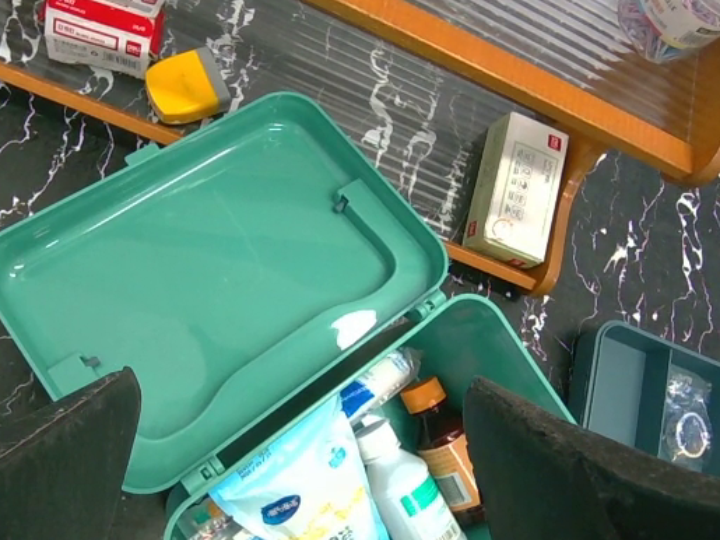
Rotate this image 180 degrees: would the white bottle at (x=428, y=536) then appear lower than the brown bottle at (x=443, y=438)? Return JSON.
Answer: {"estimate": "no"}
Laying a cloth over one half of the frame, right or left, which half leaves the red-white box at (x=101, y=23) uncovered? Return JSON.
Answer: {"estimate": "right"}
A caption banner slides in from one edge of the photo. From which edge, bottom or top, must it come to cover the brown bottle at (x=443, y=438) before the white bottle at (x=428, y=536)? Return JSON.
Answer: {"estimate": "top"}
